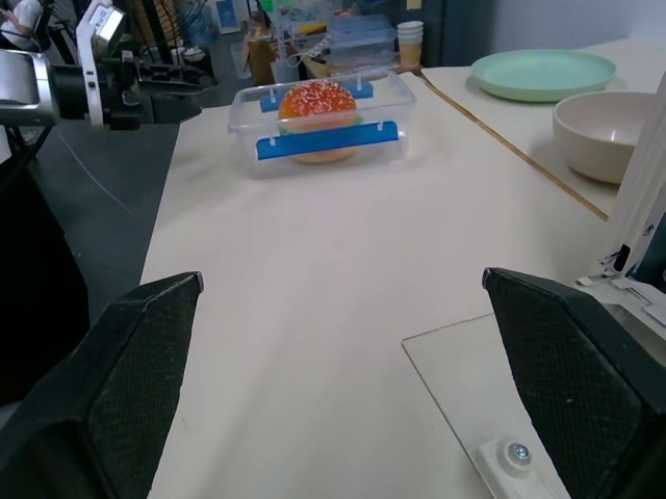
Question: What depth does the camera see the spot at (366, 130) at, in m?
Answer: 0.431

Question: Now determine: the spot at (615, 418) or the spot at (311, 186), which is farther from the camera?
Answer: spot at (311, 186)

Question: How far is the spot at (366, 130) away from the spot at (311, 186), in m?
Answer: 0.083

Question: Tell me how far into the scene the spot at (286, 160) sits, measured from the camera. Report lengths in m.
Answer: 0.498

